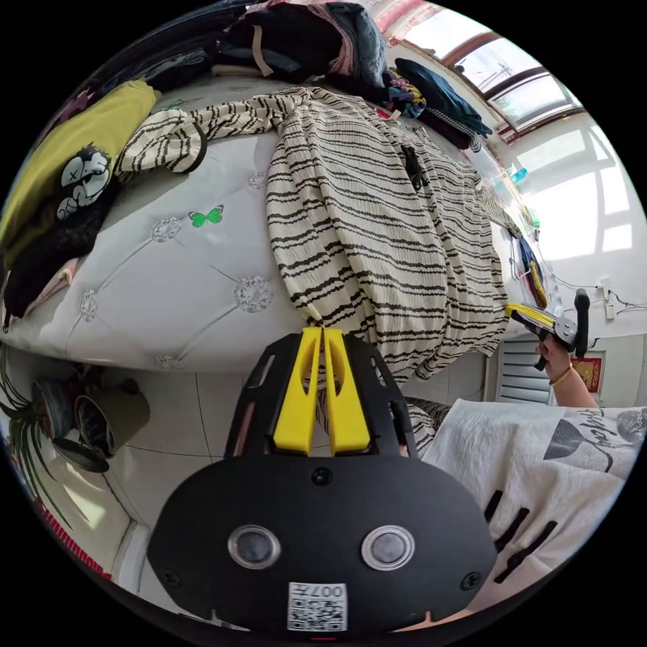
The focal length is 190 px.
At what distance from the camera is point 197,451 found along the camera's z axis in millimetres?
753

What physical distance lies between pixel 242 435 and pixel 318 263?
0.545 ft

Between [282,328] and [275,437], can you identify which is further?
[282,328]

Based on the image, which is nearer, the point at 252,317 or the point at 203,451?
the point at 252,317

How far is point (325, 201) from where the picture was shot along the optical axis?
18.6 centimetres

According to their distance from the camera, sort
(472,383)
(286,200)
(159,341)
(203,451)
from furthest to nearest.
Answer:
(472,383) → (203,451) → (286,200) → (159,341)

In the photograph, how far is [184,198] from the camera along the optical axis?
14.9cm

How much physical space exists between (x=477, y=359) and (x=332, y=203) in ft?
6.752

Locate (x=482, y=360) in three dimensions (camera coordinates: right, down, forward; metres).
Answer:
(1.610, 0.331, 1.532)

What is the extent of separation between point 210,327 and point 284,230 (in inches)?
4.80

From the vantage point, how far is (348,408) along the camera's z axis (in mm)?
72

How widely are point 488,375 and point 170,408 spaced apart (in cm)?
260.0

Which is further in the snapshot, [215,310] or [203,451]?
[203,451]

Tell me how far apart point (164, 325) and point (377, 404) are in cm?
19.0

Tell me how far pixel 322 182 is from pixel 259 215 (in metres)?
0.082

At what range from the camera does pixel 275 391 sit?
0.077m

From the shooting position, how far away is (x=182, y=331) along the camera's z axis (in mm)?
149

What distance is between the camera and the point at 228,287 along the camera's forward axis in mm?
160

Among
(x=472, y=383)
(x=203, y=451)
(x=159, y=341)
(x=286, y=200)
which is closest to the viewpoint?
(x=159, y=341)

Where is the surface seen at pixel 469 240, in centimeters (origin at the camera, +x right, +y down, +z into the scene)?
(28.2, -17.3, 28.3)

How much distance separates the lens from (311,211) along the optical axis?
18.8 cm

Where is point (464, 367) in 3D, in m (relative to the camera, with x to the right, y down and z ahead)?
(1.268, 0.354, 1.430)

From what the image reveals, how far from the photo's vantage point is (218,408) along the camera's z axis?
0.829 metres
